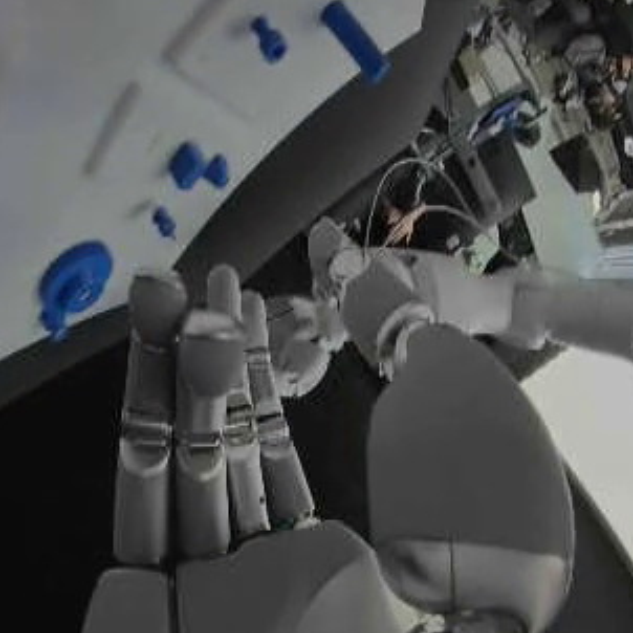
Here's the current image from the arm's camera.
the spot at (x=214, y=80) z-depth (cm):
13.7
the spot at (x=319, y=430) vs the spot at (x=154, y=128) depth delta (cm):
149.5
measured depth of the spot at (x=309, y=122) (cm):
26.7
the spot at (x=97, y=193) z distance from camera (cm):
13.7
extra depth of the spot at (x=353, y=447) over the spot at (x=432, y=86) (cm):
161.2
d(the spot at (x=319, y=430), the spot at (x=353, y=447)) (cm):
47.0
